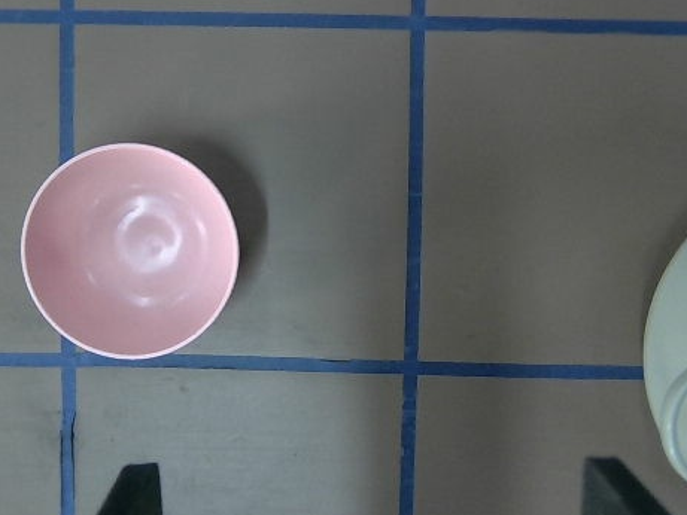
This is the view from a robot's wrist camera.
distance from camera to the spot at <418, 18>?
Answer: The depth is 467 mm.
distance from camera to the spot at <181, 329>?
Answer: The depth is 440 mm.
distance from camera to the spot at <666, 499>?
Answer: The depth is 500 mm.
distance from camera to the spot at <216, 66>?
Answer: The depth is 466 mm.
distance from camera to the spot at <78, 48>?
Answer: The depth is 463 mm.
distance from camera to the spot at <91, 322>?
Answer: The depth is 440 mm.
